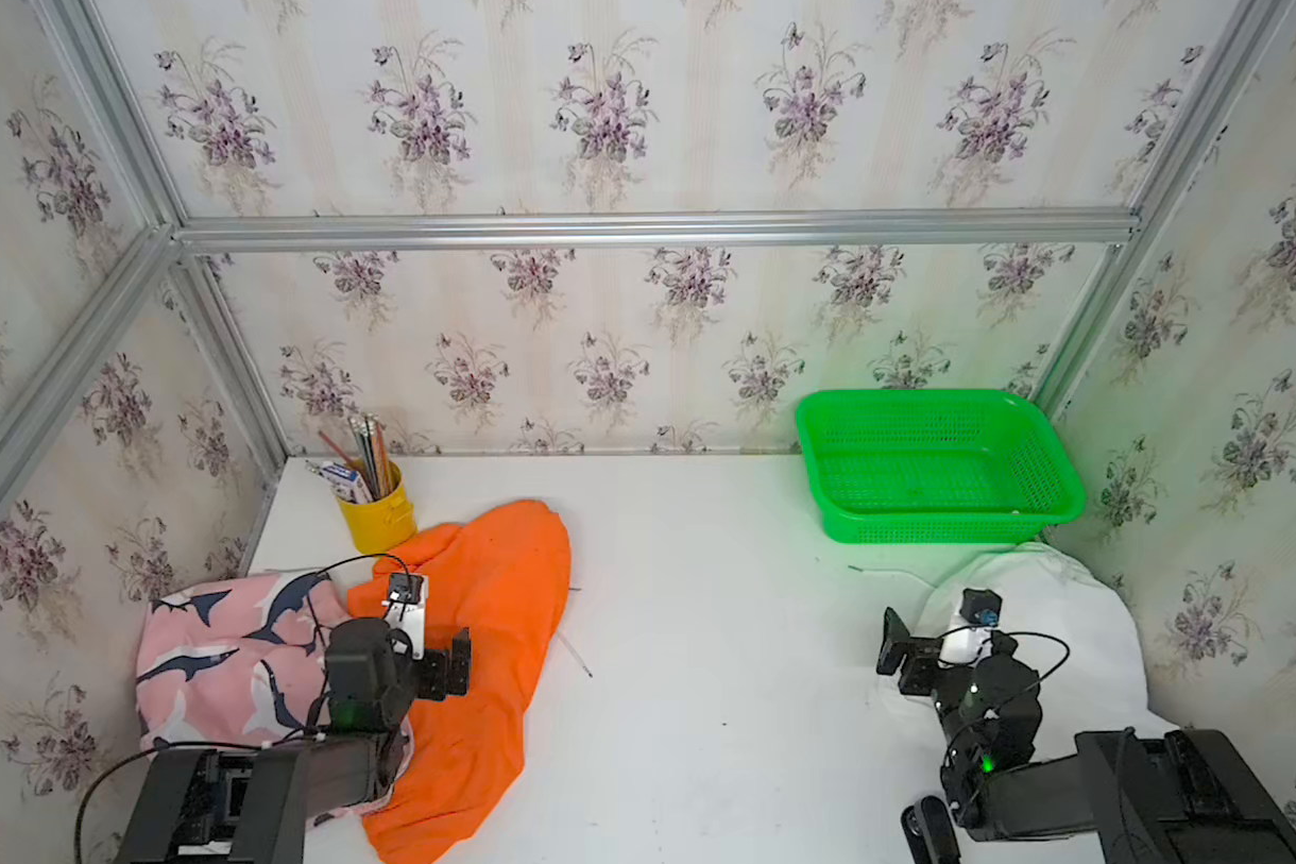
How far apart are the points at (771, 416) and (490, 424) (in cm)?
44.5
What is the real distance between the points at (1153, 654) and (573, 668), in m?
0.74
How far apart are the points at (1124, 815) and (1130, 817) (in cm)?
0.5
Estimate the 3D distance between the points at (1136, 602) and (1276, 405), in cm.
30.9
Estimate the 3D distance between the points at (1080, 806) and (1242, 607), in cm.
47.7
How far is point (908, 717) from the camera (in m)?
0.93
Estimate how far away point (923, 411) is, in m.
1.21
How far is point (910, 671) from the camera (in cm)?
83.8
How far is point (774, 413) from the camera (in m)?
1.23
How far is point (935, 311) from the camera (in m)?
1.11
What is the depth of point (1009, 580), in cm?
102.4
